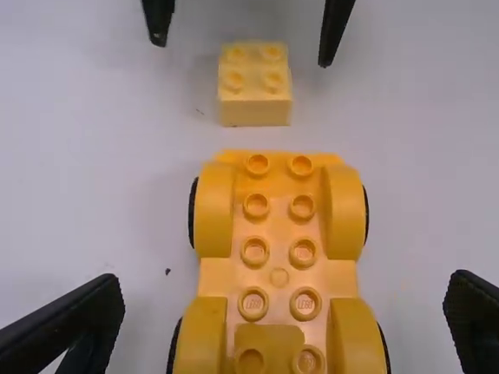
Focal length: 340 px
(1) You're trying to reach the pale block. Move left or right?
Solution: left
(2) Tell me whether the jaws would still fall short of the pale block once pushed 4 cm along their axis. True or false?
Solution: true
